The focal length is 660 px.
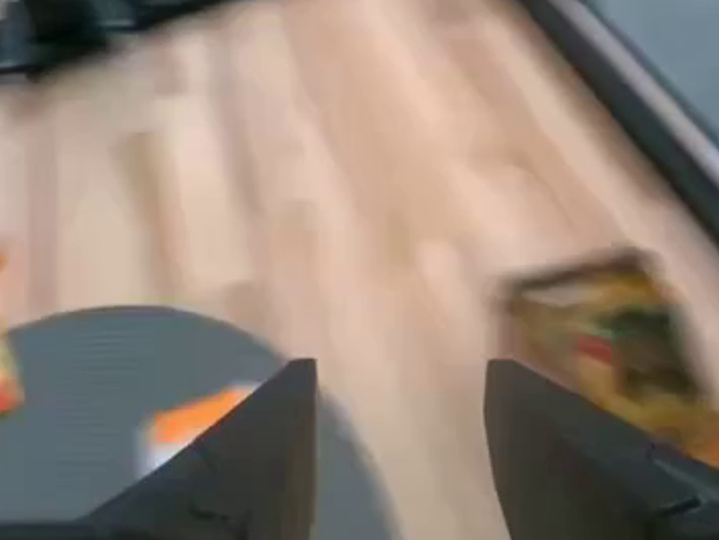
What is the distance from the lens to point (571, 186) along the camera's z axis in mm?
412

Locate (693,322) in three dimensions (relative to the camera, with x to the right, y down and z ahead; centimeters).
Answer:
(17.5, 2.8, 34.7)

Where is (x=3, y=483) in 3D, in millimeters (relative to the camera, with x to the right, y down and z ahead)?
(-197, 118, 356)

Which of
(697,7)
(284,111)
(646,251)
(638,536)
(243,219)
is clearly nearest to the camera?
(638,536)

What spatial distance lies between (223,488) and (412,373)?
0.30 meters

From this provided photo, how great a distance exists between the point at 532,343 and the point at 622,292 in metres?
0.05

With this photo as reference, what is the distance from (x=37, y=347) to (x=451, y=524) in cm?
27.3

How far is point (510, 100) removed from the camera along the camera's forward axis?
464 millimetres

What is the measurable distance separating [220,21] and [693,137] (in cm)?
39.6

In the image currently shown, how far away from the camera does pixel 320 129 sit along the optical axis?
48.0cm

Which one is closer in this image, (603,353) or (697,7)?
(603,353)

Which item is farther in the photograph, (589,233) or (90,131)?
(90,131)

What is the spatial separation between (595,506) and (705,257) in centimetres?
34.2

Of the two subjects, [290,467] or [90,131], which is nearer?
[290,467]

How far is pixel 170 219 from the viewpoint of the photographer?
17.83 inches

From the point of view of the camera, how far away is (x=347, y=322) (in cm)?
38.2

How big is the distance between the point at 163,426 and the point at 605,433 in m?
0.32

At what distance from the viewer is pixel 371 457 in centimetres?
33.4

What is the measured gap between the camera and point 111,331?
0.40 meters

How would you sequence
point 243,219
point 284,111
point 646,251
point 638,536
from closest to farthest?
point 638,536, point 646,251, point 243,219, point 284,111

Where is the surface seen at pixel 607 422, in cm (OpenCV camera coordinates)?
(3.0, 1.9, 8.1)

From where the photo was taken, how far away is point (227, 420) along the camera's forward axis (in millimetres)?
79

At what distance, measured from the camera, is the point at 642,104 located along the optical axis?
0.42m
